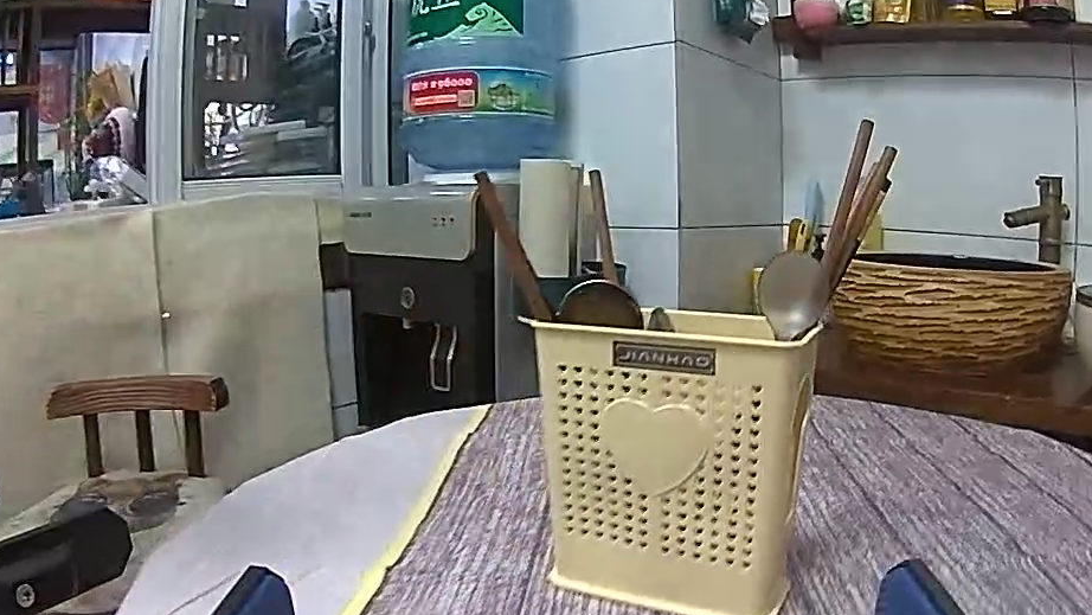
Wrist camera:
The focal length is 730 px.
Could a parallel gripper set to 200 millimeters close around the cream perforated utensil holder?
yes
Which of the cream perforated utensil holder and the woven basket near <907, 308> is the camera farther from?
the woven basket
